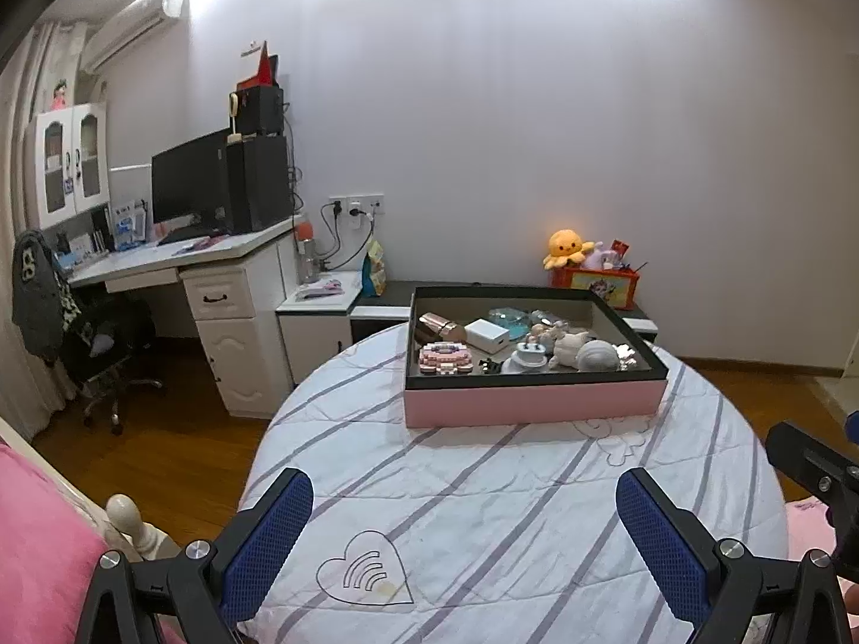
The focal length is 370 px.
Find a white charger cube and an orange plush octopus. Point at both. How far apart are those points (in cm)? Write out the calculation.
White charger cube: at (485, 335), depth: about 46.8 cm
Orange plush octopus: at (567, 248), depth: about 133.0 cm
Difference in the image plane: about 55.9 cm
Depth difference = 133.0 - 46.8 = 86.2 cm
Total distance = sqrt(difference in the image plane^2 + depth difference^2) = sqrt(55.9^2 + 86.2^2) = 102.7 cm
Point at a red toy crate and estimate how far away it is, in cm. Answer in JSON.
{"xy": [613, 286], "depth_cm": 135.9}
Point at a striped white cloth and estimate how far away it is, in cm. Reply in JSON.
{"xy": [464, 581], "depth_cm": 22.0}
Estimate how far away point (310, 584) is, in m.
0.208
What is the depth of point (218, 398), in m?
1.457
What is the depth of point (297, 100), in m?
1.144
